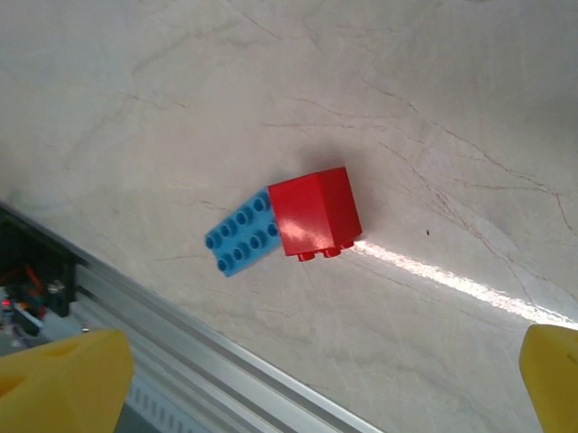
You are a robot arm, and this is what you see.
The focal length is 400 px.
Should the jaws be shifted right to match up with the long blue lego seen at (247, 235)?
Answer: No
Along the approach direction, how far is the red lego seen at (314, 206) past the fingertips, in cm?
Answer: 10.5 centimeters
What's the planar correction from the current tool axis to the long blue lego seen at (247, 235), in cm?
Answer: 4.4 centimeters to the left, 5.1 centimeters down
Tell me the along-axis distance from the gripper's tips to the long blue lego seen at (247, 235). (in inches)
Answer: 5.3 inches
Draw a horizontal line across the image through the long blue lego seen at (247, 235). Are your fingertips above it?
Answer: No
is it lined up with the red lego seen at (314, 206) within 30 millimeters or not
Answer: Yes
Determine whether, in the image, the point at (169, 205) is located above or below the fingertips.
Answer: Above
